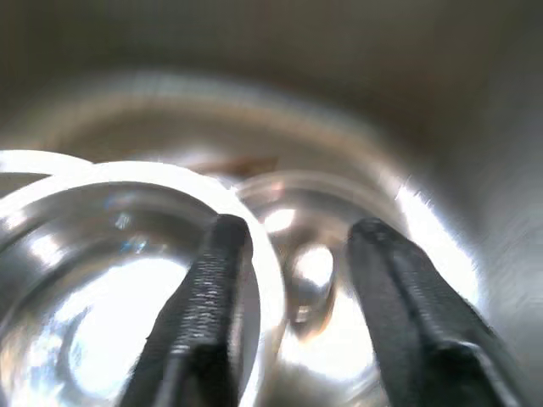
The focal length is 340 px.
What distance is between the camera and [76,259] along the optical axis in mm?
152

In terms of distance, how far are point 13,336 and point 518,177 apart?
0.864ft

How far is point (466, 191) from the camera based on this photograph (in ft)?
0.80

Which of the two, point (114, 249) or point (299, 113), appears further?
point (299, 113)

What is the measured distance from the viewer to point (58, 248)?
14.7cm

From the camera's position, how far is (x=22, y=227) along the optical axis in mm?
137

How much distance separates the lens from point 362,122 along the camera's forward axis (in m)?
0.31

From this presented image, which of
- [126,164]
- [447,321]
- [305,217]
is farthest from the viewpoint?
[305,217]

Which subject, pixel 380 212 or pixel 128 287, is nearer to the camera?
pixel 128 287

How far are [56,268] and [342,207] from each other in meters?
0.18

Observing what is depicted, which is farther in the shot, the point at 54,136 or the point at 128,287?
the point at 54,136

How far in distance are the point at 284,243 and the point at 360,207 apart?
6.5cm

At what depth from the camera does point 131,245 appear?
16.1 centimetres

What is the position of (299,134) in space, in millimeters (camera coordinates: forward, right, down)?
(315, 25, -59)

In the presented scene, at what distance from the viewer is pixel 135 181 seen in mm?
147

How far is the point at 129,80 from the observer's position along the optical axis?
312 millimetres

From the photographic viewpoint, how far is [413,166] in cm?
28.4

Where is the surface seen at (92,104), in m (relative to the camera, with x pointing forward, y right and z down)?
(0.307, -0.162, -0.084)

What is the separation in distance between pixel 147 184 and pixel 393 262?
0.363 ft

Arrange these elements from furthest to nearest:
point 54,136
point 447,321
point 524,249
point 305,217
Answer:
1. point 54,136
2. point 305,217
3. point 524,249
4. point 447,321

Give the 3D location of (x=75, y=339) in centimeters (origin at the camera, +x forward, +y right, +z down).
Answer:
(14.2, -8.2, 5.8)

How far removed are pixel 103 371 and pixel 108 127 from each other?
0.746ft

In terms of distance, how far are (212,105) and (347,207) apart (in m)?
0.16
